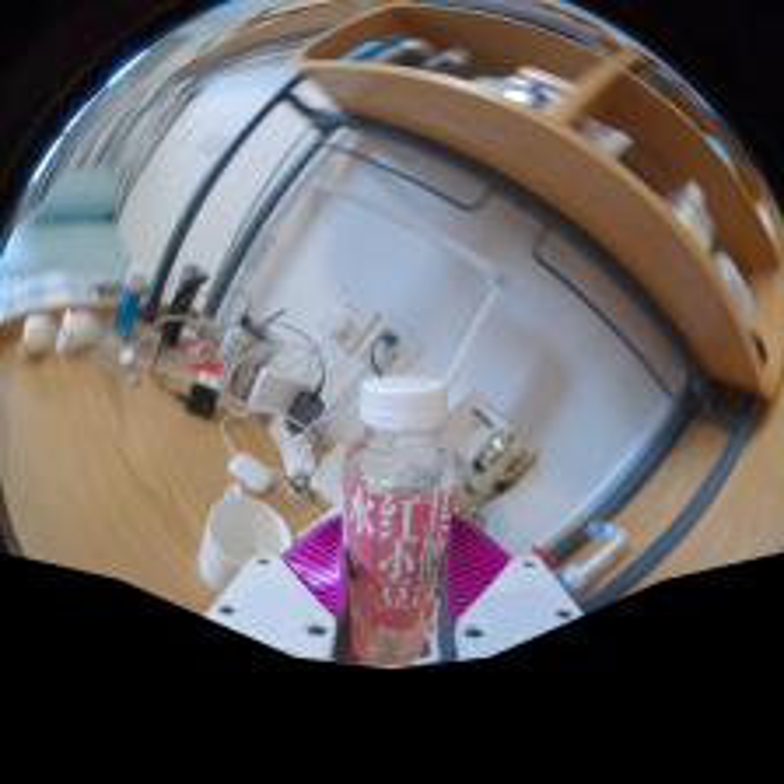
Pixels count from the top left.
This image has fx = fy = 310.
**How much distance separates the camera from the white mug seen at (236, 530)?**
0.239 m

